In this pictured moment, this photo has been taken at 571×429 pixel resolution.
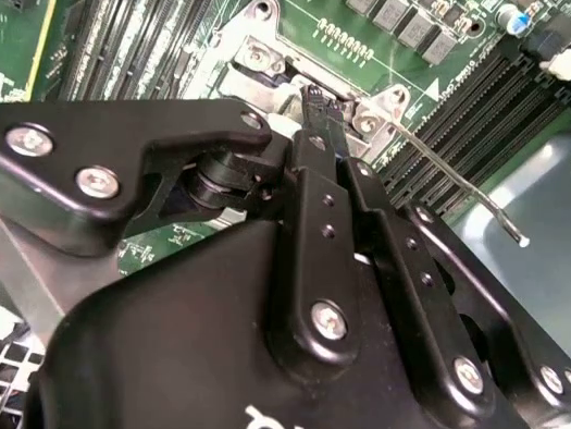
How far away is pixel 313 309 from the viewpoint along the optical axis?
70 millimetres

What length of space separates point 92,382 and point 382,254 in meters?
0.07

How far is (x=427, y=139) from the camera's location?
16.5 cm

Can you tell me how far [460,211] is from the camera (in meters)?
0.19

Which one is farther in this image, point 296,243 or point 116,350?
point 296,243

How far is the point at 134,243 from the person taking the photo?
0.20m

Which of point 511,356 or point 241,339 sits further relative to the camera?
point 511,356

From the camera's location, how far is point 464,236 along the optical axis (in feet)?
0.62

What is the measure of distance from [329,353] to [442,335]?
2.7 centimetres

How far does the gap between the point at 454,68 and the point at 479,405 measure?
0.12 m

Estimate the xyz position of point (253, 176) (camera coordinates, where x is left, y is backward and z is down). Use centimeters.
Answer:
(0.9, -12.1, -1.1)

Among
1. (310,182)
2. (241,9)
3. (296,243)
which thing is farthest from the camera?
(241,9)

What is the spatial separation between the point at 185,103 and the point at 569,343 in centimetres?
13.7

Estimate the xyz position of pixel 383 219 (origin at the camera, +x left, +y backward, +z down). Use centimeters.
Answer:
(-2.4, -10.8, 0.1)

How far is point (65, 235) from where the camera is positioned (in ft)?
0.23

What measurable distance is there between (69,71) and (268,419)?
134 millimetres

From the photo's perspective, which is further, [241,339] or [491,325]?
[491,325]

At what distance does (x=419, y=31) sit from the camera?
0.13 m

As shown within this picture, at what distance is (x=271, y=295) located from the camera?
77 millimetres

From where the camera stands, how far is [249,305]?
0.241 ft

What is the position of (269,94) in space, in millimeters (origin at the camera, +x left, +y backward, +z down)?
(6, -146, -41)

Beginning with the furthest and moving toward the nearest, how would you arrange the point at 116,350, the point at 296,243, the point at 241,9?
1. the point at 241,9
2. the point at 296,243
3. the point at 116,350

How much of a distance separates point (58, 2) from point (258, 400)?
0.349ft
